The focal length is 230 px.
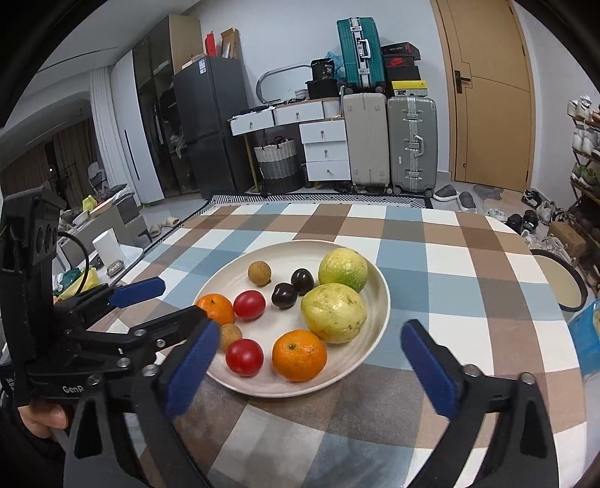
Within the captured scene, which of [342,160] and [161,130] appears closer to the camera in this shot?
[342,160]

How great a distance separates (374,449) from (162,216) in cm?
273.2

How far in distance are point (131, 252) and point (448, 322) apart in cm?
86.5

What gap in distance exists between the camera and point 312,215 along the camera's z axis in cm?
39.6

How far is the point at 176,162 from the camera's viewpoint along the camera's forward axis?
2204 millimetres

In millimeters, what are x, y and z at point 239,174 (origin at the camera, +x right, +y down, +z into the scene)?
(-689, -818, 2040)

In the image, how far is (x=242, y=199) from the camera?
6.465 ft

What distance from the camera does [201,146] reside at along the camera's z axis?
1.88 m

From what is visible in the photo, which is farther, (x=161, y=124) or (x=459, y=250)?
(x=161, y=124)

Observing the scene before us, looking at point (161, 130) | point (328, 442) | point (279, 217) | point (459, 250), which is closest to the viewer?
point (328, 442)

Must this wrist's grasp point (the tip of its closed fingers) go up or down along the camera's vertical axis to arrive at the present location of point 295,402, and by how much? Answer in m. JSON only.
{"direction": "down", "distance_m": 0.068}

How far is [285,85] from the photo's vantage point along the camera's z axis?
5.637ft

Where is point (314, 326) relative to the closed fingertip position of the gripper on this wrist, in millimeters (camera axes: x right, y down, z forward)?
(1, 12, 33)

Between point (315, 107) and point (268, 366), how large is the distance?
71.42 inches

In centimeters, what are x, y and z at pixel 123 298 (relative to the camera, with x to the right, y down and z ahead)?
(-13.6, 2.8, 12.4)

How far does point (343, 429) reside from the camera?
12.4cm

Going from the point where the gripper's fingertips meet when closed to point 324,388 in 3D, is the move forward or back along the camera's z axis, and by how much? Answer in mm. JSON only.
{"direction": "forward", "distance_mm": 23}

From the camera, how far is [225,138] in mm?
1777

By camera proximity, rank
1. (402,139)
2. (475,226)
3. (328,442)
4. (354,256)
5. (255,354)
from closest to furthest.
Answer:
(328,442) → (255,354) → (354,256) → (475,226) → (402,139)

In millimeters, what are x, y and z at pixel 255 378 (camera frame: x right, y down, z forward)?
(-43, 93, 160)

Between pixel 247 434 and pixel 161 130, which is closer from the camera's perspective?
pixel 247 434

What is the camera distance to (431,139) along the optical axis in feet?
4.46

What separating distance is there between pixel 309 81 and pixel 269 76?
0.62 metres

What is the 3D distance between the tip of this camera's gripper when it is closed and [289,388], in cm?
6.1

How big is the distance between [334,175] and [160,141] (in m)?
2.12

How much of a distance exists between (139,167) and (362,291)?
3.43 metres

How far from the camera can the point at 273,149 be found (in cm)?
177.7
